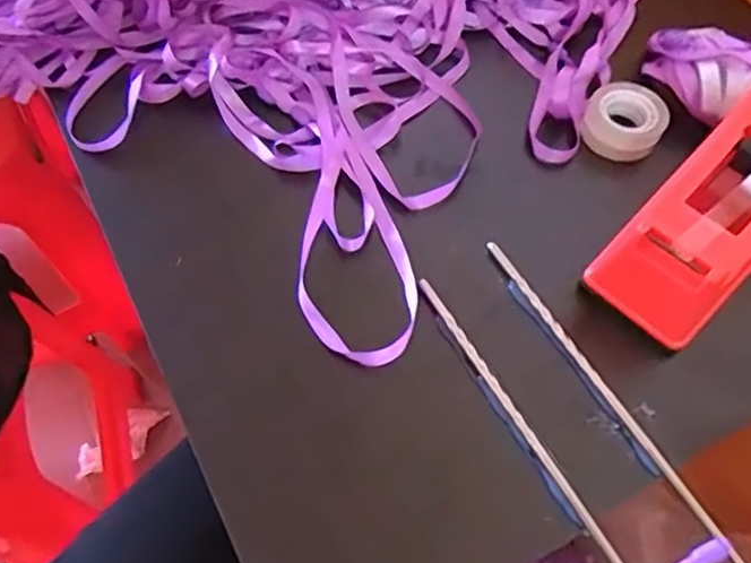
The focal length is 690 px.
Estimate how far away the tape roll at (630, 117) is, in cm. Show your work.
Edge pixels: (580, 122), (669, 122)
True size ≈ 5.8 cm
Size in the image = 669 - 580 = 89 px
Distance from the camera = focal length × true size / size in the image = 690 × 5.8 / 89 = 45.0 cm
